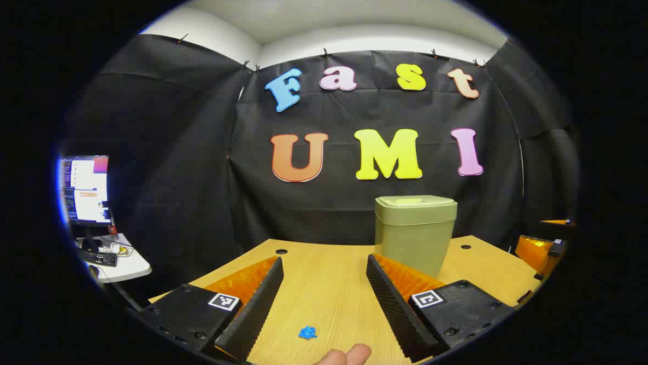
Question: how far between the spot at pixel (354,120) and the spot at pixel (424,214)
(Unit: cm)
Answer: 67.9 centimetres.

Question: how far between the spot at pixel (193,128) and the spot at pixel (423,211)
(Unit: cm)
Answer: 94.9 centimetres.

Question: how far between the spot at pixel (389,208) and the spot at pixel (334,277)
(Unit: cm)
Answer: 30.0 centimetres.

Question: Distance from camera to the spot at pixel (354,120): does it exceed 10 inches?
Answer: Yes.

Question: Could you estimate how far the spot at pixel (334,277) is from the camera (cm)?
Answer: 44.7 centimetres.

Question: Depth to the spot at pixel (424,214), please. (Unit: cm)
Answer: 30.7 centimetres.

